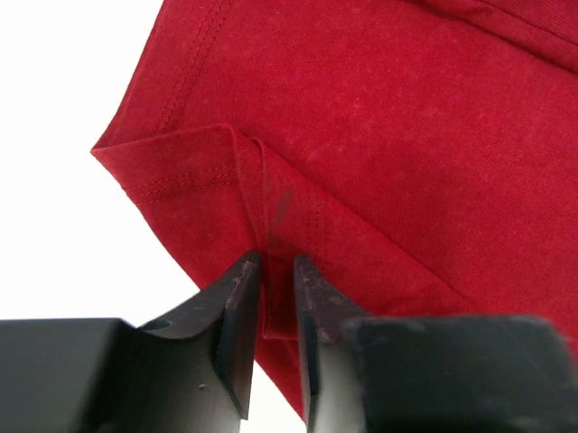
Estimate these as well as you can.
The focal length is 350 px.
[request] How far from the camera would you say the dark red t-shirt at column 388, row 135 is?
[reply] About 5.6 inches from the camera.
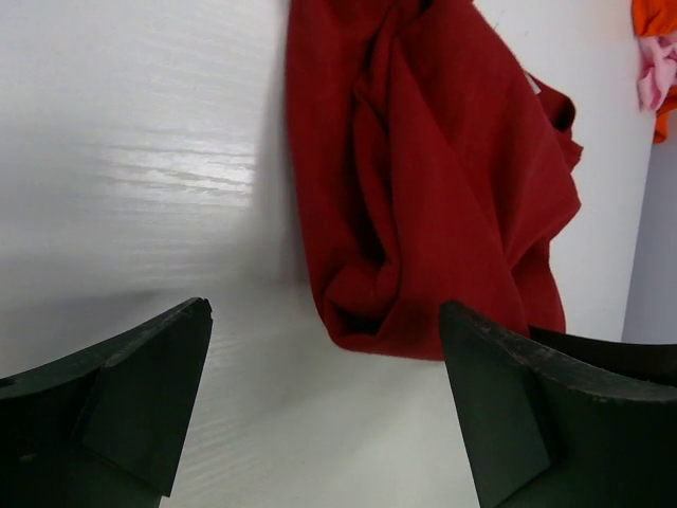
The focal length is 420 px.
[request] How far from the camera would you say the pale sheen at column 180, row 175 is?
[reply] About 6.2 inches from the camera.
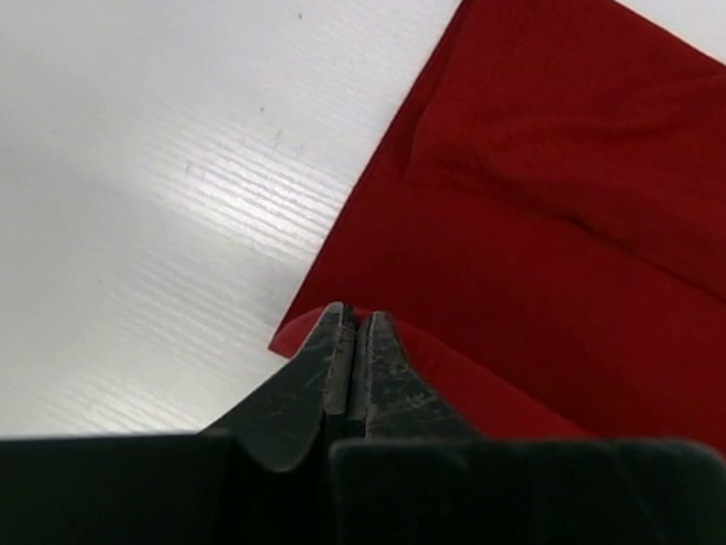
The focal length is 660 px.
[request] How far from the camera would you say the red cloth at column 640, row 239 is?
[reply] About 11.3 inches from the camera.
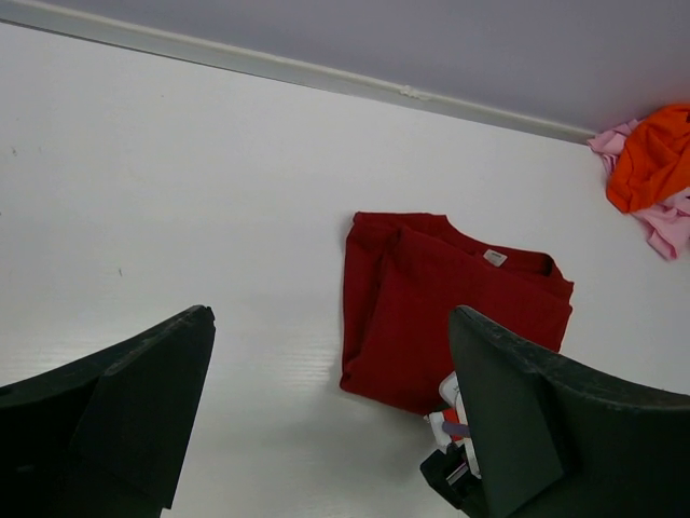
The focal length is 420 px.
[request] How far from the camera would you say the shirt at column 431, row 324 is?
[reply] About 17.3 inches from the camera.
